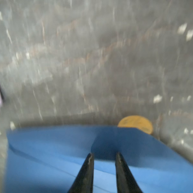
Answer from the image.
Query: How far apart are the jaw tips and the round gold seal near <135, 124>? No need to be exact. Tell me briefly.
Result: Something like 0.04 m.
